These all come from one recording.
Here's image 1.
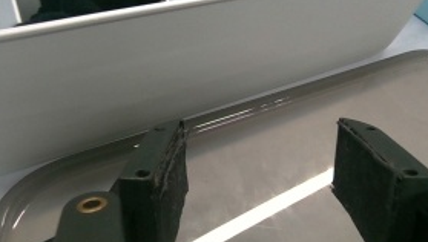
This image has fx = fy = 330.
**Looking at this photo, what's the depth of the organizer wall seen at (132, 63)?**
0.130 m

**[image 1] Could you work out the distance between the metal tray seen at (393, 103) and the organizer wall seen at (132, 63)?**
0.169 m

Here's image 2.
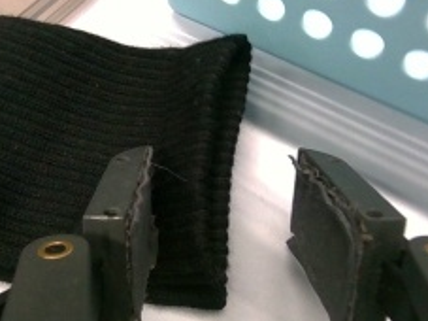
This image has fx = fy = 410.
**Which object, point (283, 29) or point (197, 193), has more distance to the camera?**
point (283, 29)

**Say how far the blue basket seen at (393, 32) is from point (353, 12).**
0.011 m

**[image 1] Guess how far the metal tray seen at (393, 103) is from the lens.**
0.211 m

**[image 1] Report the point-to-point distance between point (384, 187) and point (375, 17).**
0.150 m

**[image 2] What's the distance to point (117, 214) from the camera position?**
0.070 m

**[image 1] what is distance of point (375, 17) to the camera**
0.190 m

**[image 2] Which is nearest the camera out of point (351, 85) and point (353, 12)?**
point (353, 12)

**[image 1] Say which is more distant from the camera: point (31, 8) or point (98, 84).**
point (31, 8)

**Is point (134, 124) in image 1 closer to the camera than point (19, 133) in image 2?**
no

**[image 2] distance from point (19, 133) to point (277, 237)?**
0.073 m

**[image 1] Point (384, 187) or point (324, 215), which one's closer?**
point (384, 187)

